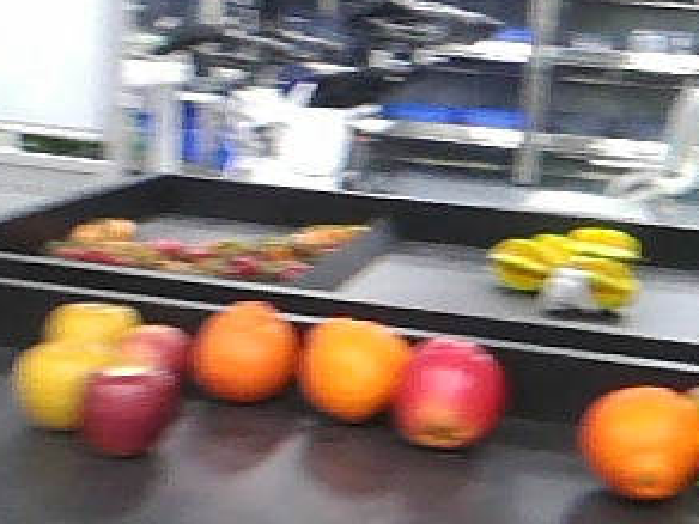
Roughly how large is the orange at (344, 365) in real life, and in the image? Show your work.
Actual size ≈ 9.5 cm
Opposite edges: (303, 348), (396, 387)
Size in the image = √((396 − 303)² + (387 − 348)²) = 101 px
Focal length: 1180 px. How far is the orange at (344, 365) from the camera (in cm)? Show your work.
Distance from the camera = focal length × actual size ÷ size in the image = 1180 × 9.5 ÷ 101 = 111.0 cm
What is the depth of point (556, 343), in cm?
121.8
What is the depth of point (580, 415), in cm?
112.3
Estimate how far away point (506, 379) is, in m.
1.13
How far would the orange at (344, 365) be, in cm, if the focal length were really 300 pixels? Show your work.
Distance from the camera = focal length × actual size ÷ size in the image = 300 × 9.5 ÷ 101 = 28.2 cm
